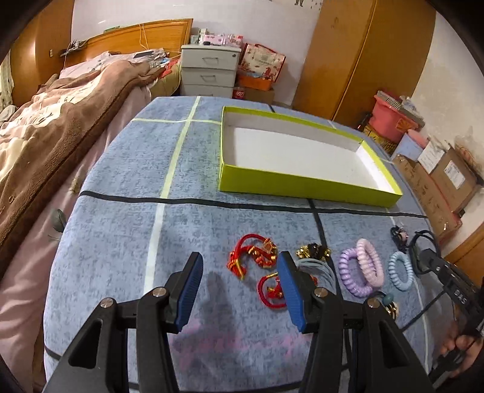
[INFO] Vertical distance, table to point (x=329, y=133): 3 centimetres
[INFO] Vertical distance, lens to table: 14 centimetres
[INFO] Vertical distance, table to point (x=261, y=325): 0 centimetres
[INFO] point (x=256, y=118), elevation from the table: 2 centimetres
